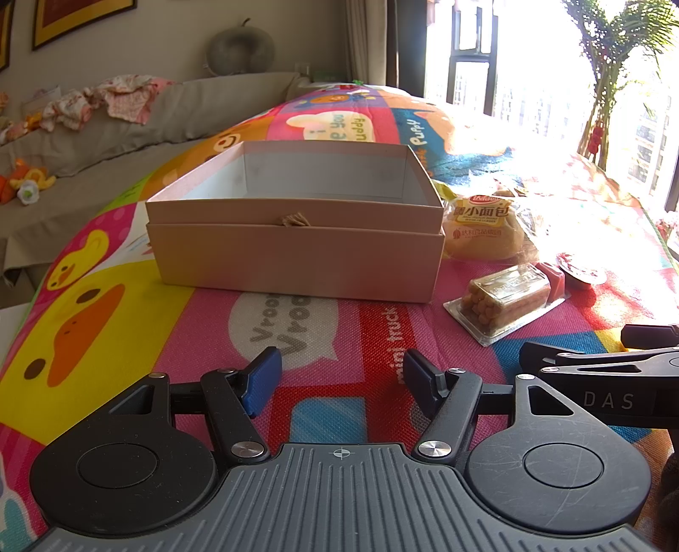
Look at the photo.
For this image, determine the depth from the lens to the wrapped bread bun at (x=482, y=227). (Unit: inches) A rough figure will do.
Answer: roughly 9 in
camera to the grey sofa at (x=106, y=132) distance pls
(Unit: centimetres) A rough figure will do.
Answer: roughly 99 cm
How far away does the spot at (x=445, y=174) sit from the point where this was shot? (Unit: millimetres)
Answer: roughly 425 mm
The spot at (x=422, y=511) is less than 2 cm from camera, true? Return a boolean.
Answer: false
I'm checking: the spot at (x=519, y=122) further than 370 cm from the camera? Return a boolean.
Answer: false
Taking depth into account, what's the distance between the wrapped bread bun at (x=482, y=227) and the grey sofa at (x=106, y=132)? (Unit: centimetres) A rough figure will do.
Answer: roughly 150 cm
